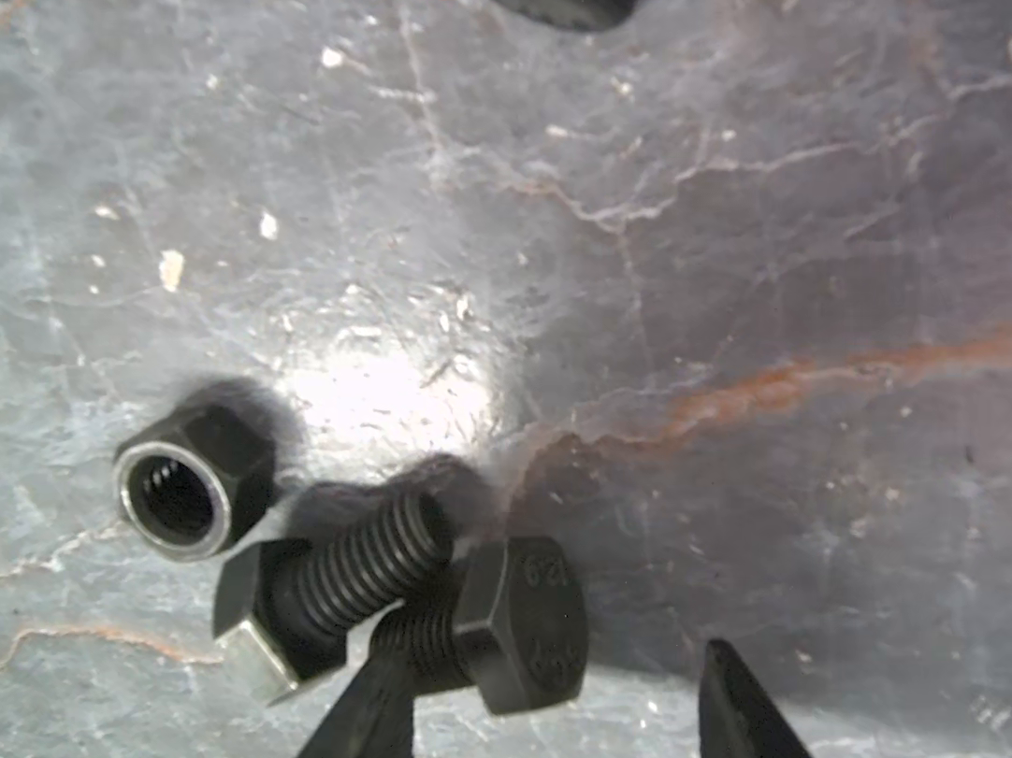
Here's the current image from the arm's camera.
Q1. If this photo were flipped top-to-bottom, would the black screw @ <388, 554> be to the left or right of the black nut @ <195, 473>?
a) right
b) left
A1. a)

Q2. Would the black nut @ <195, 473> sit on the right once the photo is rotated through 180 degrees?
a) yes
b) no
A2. a)

